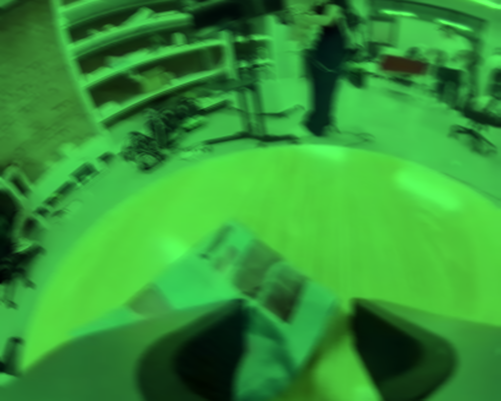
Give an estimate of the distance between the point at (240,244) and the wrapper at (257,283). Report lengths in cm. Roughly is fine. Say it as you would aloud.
Three centimetres.

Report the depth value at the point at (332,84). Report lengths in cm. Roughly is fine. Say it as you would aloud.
One hundred thirty-one centimetres.

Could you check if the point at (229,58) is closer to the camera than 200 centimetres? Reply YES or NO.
NO.

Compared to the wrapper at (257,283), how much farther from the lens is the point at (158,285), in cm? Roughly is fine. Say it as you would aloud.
Two centimetres.

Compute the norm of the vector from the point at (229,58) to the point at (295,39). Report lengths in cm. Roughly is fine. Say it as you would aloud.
Two hundred twenty-two centimetres.

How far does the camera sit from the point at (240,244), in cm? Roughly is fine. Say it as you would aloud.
Thirteen centimetres.

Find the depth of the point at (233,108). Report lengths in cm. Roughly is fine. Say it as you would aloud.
Two hundred seventy-five centimetres.

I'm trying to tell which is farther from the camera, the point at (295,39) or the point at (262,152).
The point at (295,39).

